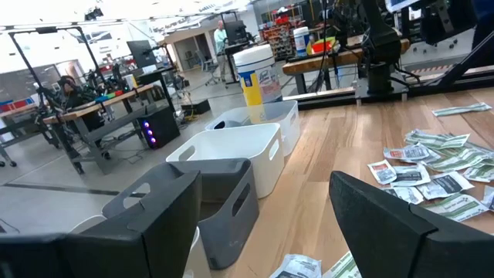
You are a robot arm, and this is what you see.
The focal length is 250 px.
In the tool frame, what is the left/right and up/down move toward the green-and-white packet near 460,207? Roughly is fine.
right 24cm and down 12cm
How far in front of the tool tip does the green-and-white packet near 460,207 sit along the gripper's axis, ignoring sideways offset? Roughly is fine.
15cm
